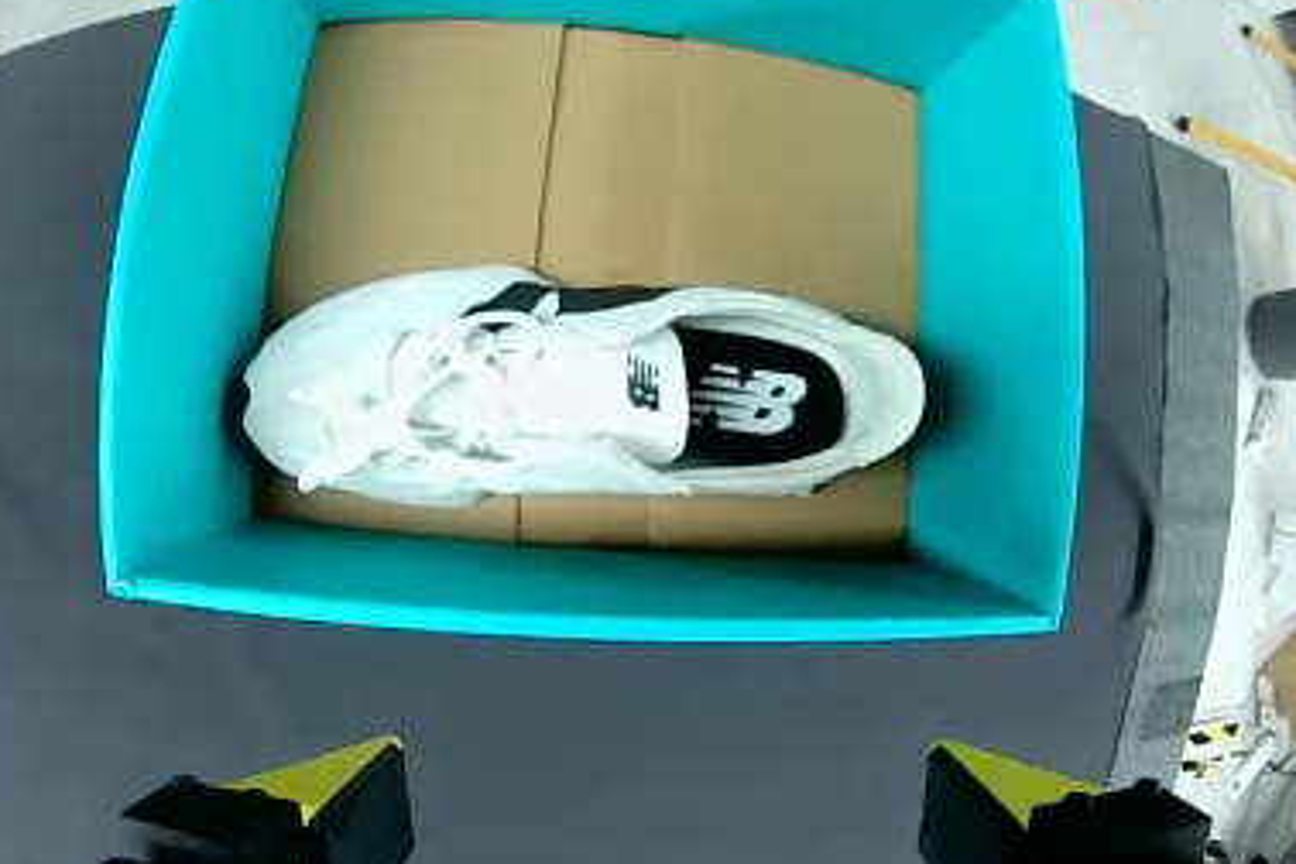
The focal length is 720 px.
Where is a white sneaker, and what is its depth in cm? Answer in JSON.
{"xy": [447, 385], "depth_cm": 26.4}
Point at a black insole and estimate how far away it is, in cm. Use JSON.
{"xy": [766, 399], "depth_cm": 31.8}
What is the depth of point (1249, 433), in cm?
133.8
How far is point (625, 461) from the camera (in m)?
0.268
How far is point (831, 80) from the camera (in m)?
0.357
